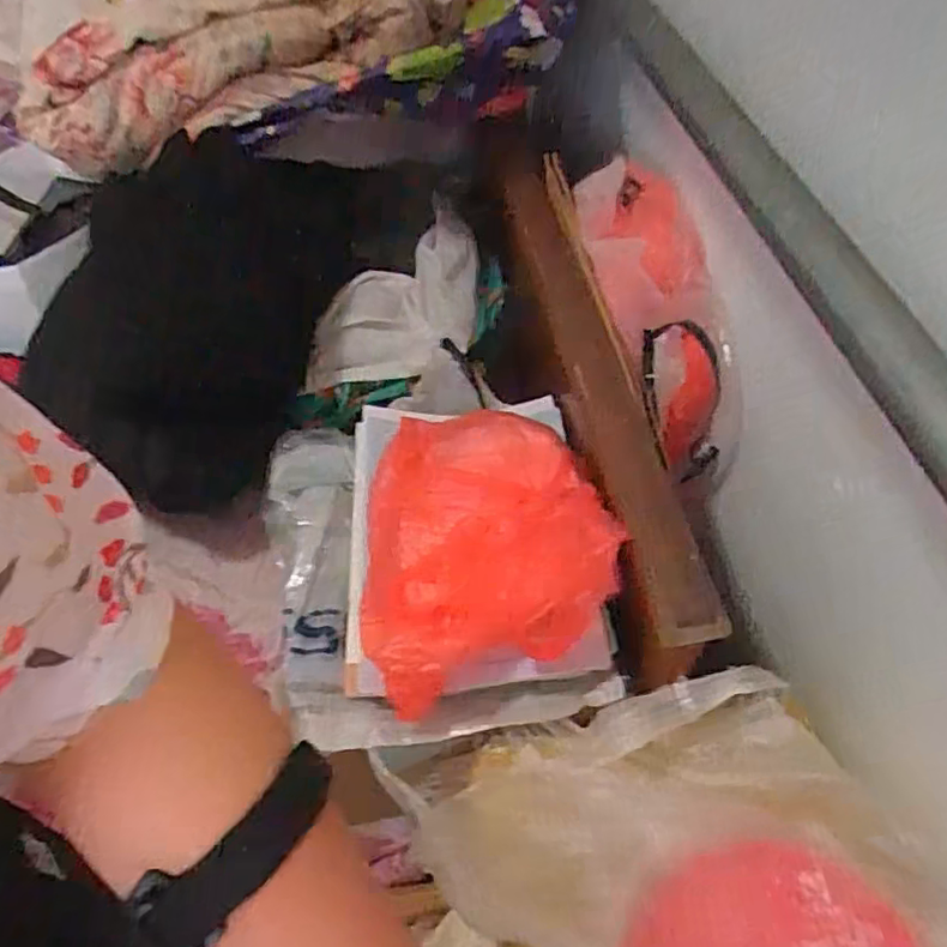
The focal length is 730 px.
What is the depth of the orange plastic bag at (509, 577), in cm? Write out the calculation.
Edge pixels: (416, 417), (416, 720)
Actual size ≈ 26.5 cm
Size in the image = 720 - 417 = 303 px
Depth = focal length · actual size / size in the image = 730 · 26.5 / 303 = 63.8 cm
